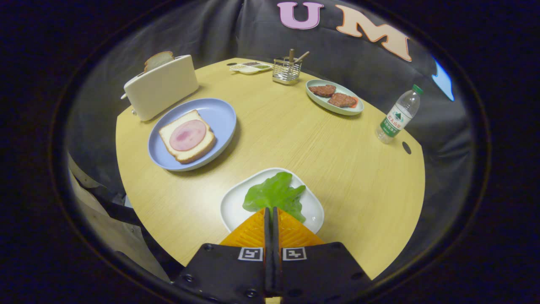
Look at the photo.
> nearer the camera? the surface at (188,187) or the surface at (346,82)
The surface at (188,187) is closest.
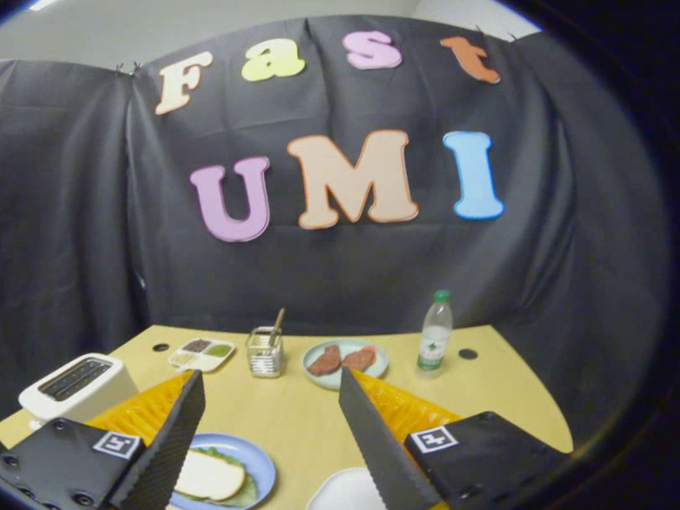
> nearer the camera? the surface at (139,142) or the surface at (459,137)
The surface at (459,137) is closest.
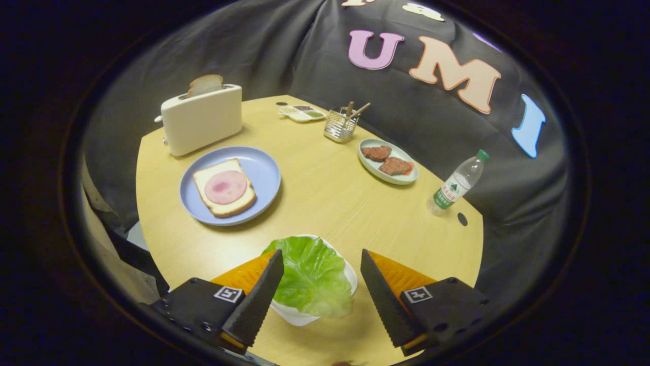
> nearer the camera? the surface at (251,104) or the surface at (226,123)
The surface at (226,123) is closest.
